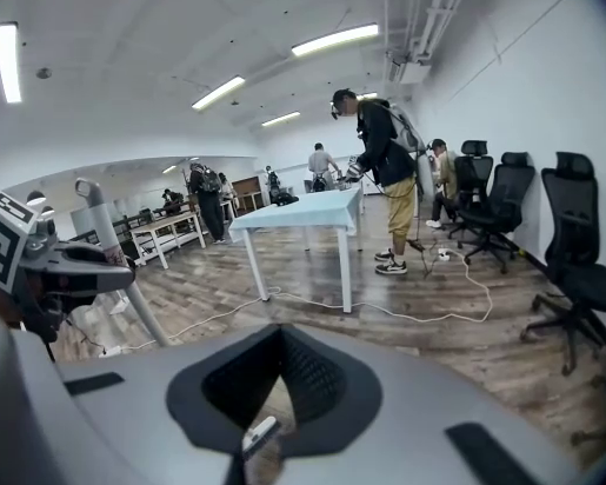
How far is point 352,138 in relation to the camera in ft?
16.218

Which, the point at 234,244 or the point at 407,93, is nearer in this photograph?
the point at 234,244

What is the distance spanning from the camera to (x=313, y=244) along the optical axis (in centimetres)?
263.1

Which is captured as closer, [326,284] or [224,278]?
[326,284]

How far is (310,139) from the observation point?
5280mm

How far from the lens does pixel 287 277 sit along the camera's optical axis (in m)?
1.839

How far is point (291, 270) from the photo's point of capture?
6.488 feet

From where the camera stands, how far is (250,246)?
4.316 ft

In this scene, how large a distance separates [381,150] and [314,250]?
59.98 inches

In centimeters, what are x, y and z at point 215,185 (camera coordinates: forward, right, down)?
(295.7, -161.2, -106.9)

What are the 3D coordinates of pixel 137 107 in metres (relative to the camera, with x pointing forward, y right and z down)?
(2.089, -3.264, -2.732)

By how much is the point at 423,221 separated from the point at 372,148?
7.112ft

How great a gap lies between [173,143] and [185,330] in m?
4.041

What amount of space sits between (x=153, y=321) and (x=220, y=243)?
3446 millimetres

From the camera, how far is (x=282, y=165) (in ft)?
19.342

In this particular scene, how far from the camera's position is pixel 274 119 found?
14.696 ft
